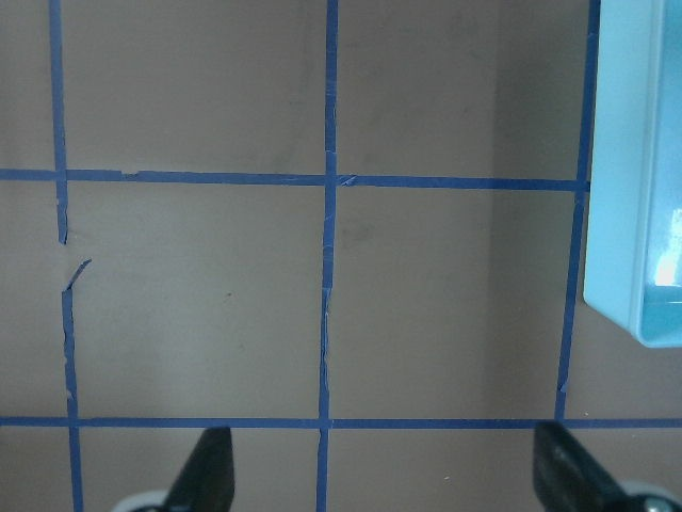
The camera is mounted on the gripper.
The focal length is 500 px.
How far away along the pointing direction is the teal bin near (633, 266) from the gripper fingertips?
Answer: 9.7 inches
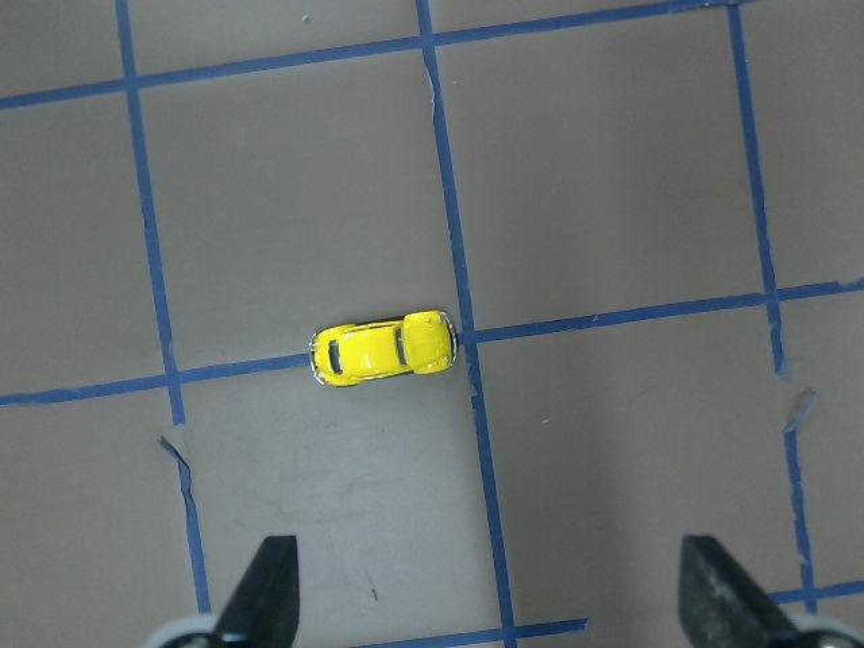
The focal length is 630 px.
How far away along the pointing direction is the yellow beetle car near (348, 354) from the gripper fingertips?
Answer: 11.9 inches
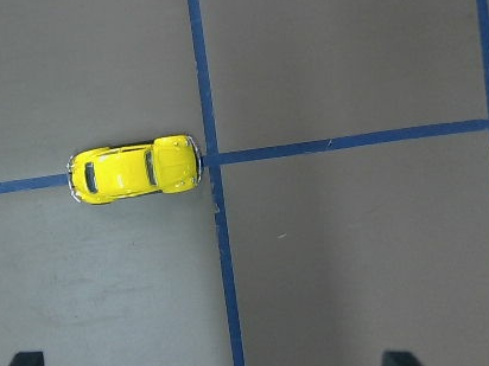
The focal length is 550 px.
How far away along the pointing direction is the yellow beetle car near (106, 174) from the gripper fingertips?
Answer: 11.3 inches
